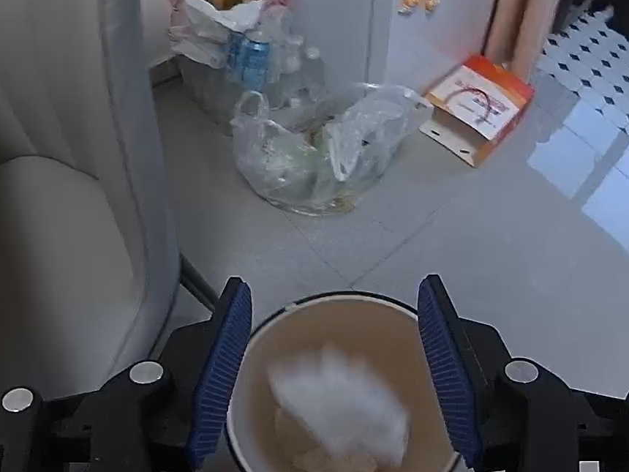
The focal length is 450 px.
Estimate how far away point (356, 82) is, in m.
0.999
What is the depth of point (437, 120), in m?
1.089
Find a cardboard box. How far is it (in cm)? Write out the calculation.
Pixel: (480, 100)
Endpoints: (438, 82), (509, 132)
Span in pixels = sqrt((509 - 438)**2 + (132 - 82)**2) = 87 px
Real span ~ 21.8 cm
Depth = focal length * real span / span in pixels = 450 * 21.8 / 87 = 112.8 cm
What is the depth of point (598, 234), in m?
0.978
